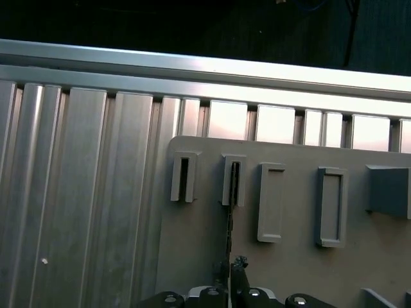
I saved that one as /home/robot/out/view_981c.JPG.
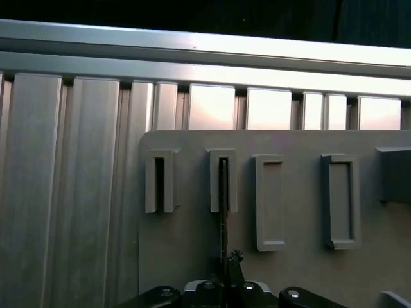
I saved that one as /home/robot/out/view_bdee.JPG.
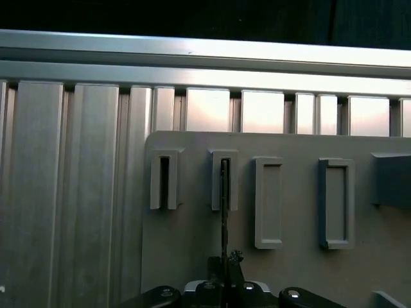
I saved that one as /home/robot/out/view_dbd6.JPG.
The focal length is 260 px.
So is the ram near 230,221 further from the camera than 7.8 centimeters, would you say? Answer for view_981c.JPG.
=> yes
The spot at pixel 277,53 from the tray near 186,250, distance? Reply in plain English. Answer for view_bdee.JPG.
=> Straight-line distance, the spot at pixel 277,53 to the tray near 186,250: 14.5 centimeters.
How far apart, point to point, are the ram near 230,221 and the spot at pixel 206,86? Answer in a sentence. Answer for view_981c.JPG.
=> The distance separating the ram near 230,221 and the spot at pixel 206,86 is roughly 10.9 centimeters.
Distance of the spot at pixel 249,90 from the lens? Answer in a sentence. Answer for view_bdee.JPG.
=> The distance from the camera to the spot at pixel 249,90 is 17.3 centimeters.
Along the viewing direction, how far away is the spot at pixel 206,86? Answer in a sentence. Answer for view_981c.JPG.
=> The camera is separated from the spot at pixel 206,86 by 21.0 centimeters.
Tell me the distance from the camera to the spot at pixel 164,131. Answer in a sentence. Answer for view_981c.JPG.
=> The depth at the spot at pixel 164,131 is 20.8 centimeters.
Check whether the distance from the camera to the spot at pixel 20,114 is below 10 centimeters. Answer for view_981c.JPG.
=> no
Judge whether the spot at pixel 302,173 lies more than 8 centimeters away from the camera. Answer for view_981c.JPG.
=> yes
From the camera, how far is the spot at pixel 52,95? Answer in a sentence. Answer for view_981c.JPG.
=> Measured from the camera, the spot at pixel 52,95 is 20.9 centimeters away.
